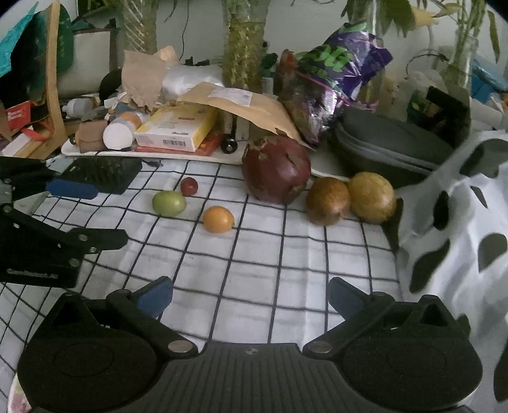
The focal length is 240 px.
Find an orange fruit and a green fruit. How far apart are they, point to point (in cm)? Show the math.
Orange fruit: at (218, 219), depth ≈ 23.1 cm
Green fruit: at (169, 203), depth ≈ 24.2 cm
Gap across the image ≈ 5.7 cm
Depth gap = 24.2 - 23.1 = 1.1 cm
Straight-line distance = √(gap across the image² + depth gap²) = √(5.7² + 1.1²) = 5.8 cm
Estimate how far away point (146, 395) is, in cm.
3.5
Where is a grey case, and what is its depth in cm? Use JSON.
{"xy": [391, 149], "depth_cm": 23.9}
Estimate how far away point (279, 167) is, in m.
0.23
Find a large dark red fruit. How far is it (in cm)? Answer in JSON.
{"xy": [275, 168], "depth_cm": 23.3}
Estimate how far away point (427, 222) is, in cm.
20.4
